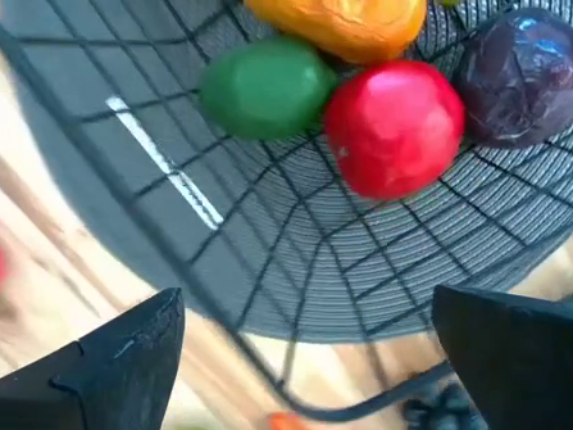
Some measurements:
Sideways move to line up with the red tomato, please.
=> Right: 46 millimeters
Sideways move to line up with the purple onion, please.
=> Right: 105 millimeters
how much further forward from the fingertips to the purple onion
=> 103 millimeters
How far up or down in the gripper frame must the TCP shift to be aligned with the red tomato?
=> Up: 37 millimeters
how much further forward from the fingertips to the red tomato
=> 92 millimeters
Given the wrist camera frame, should the end effector be moved up or down to point directly at the purple onion?
=> Up
